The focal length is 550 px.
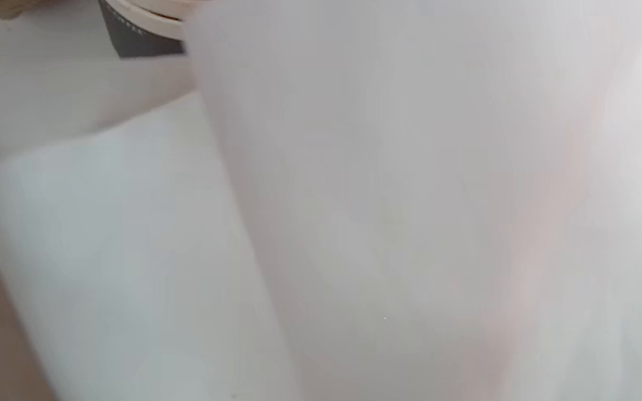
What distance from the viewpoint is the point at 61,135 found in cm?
10.1

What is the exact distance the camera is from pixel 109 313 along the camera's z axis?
9.8 cm

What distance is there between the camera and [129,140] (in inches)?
3.91

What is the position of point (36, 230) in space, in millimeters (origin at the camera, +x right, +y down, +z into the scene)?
(-44, 5, 99)

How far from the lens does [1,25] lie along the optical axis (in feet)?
1.255

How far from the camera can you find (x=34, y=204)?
0.100 metres

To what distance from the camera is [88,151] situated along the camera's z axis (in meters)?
0.100

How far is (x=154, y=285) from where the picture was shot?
0.319 feet

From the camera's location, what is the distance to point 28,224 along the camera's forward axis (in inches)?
3.91

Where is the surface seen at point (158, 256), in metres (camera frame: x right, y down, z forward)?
(-0.026, 0.009, 0.097)
